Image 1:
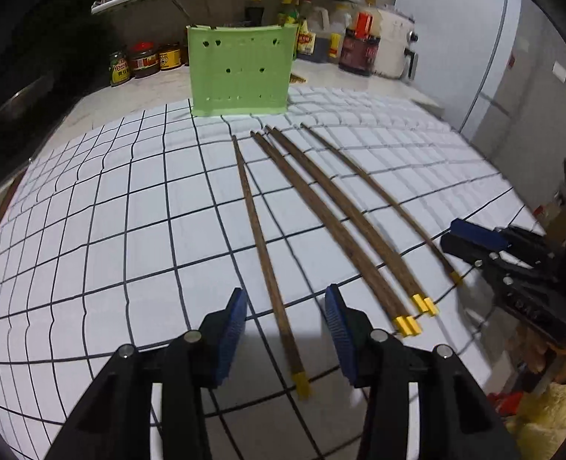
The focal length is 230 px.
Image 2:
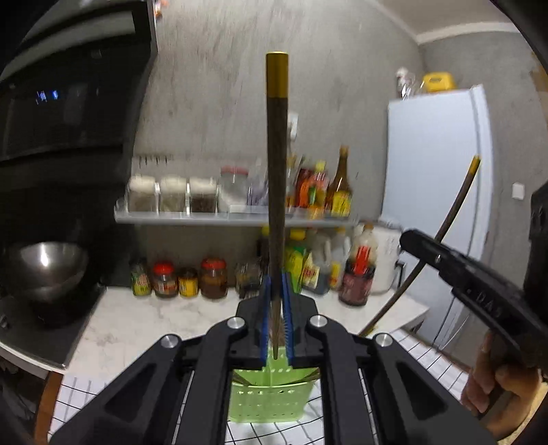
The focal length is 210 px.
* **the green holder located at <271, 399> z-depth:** 237 millimeters
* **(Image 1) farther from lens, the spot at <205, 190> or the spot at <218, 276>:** The spot at <205, 190>
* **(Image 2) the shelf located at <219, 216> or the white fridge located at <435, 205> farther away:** The white fridge
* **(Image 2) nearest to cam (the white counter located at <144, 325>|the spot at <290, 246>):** The white counter located at <144, 325>
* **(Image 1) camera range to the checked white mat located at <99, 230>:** 150 millimeters
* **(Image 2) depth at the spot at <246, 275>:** 693 millimeters
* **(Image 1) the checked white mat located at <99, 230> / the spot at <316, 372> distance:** 198 millimeters
